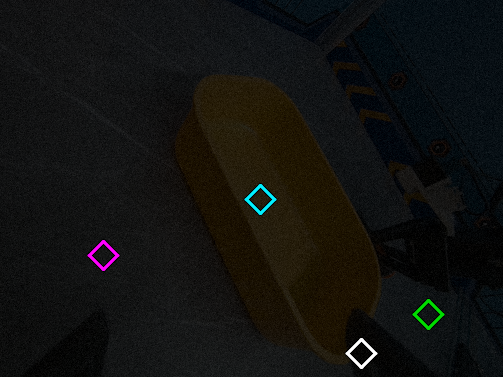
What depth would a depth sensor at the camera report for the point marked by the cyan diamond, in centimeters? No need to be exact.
30
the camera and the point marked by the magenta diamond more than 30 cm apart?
No
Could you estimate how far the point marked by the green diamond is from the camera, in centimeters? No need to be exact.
48
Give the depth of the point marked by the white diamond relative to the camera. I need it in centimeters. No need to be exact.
9
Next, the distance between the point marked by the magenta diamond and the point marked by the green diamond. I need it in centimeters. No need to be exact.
55
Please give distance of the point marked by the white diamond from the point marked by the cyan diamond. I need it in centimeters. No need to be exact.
21
